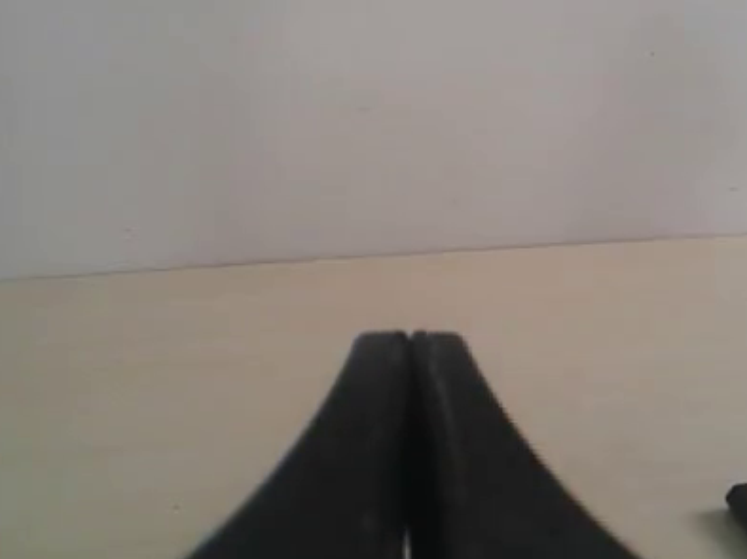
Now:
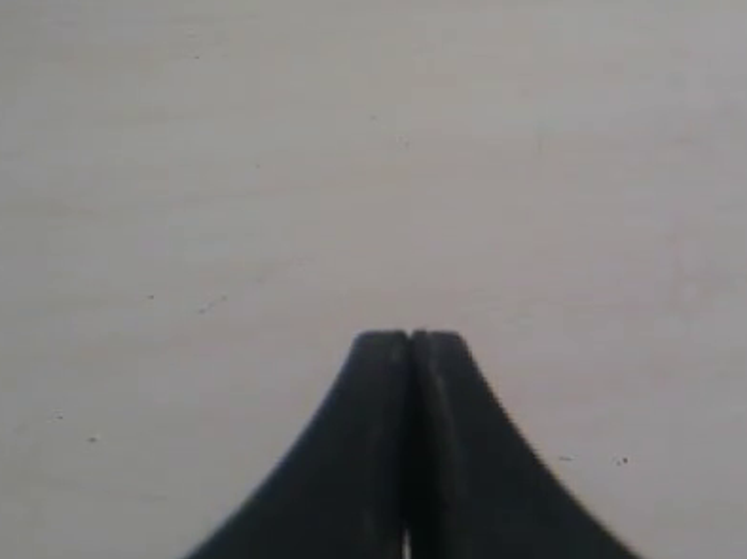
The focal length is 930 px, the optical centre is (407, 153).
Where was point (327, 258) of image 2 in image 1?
out of view
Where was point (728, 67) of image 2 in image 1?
[621, 393]
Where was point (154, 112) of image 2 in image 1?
[76, 443]
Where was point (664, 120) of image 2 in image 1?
[563, 450]
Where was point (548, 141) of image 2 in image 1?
hidden
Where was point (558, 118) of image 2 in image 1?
hidden
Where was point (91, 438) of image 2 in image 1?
out of view
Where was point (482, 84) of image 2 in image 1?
hidden
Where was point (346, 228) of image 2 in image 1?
out of view
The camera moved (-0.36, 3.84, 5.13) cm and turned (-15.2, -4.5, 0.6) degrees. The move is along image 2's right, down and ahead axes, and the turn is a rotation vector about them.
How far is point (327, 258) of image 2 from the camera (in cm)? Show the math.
In image 1: out of view, so can't triangulate
Depth ≈ 38.6 cm
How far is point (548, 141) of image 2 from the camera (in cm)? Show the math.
In image 1: hidden, so can't triangulate
Depth ≈ 45.4 cm
